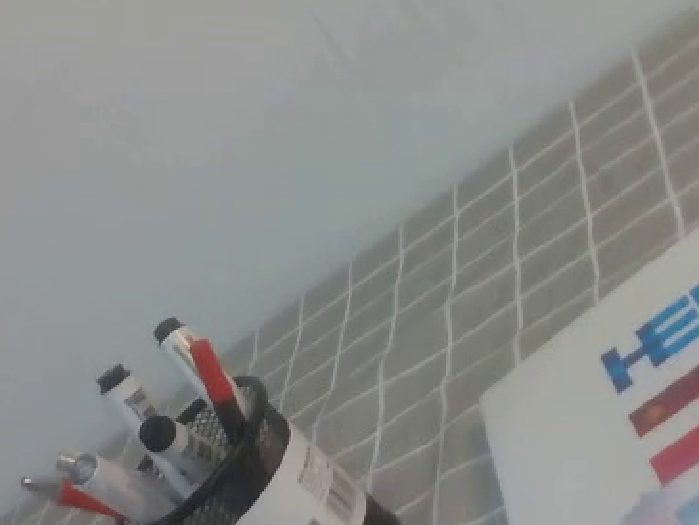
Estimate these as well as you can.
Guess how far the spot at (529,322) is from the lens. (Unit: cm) Its depth is about 58.8 cm.
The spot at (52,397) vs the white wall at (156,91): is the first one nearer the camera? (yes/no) No
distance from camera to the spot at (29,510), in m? 0.966 m from the camera.
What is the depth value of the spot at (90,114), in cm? I'd say 81.6 cm.
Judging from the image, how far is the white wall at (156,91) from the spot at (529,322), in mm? Roughly 345 mm in a straight line.
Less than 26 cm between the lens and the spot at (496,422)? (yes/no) No
